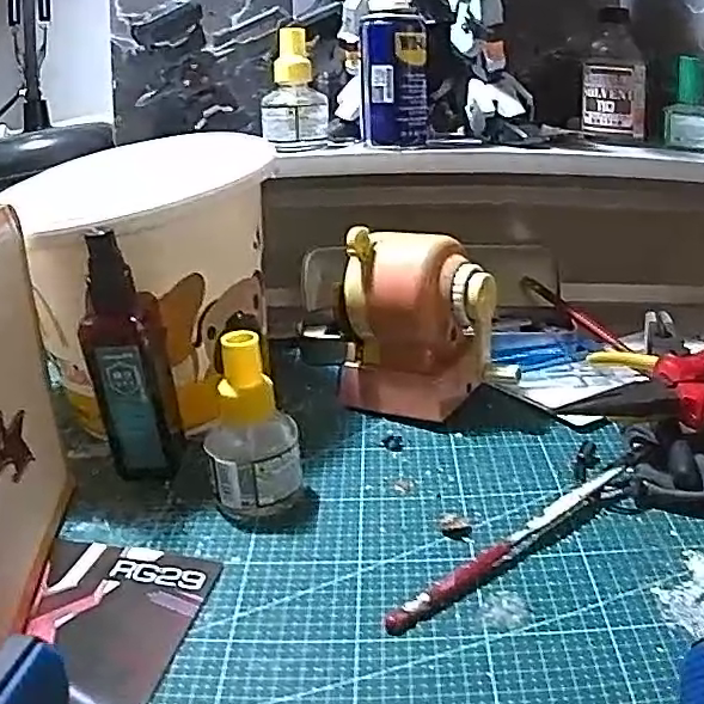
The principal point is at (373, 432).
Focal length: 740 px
Operator: Could you estimate the x, y, z coordinates of the glue bottle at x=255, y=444 relative to the camera? I'd like them in centimetres, and the axes are x right, y down, z forward.
Robot: (-5.5, 0.5, 33.7)
